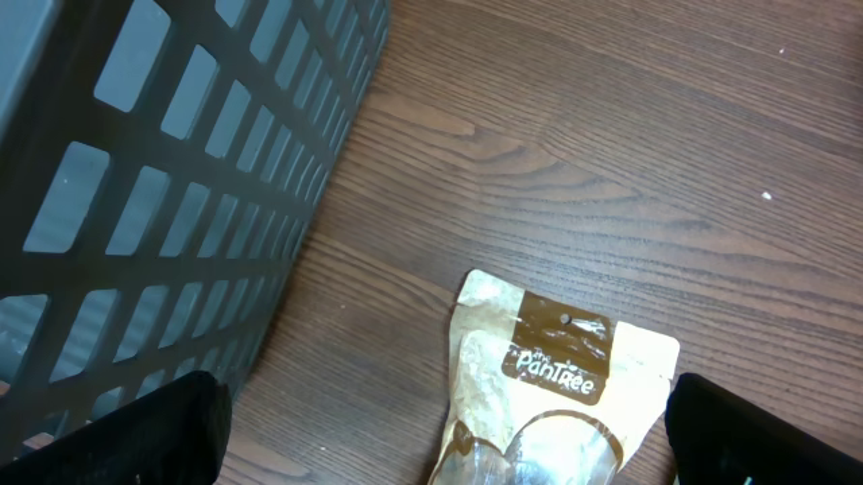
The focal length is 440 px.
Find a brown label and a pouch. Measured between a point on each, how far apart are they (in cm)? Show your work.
Brown label: at (556, 353), depth ~ 30.2 cm
Pouch: at (540, 410), depth ~ 30.1 cm
Offset in the image plane ~ 4.1 cm
Depth offset = 30.2 - 30.1 = 0.1 cm
Straight-line distance = sqrt(offset in the image plane**2 + depth offset**2) = sqrt(4.1**2 + 0.1**2) = 4.1 cm
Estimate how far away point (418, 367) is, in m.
0.322
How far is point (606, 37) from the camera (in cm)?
33.5
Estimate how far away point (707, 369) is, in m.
0.313
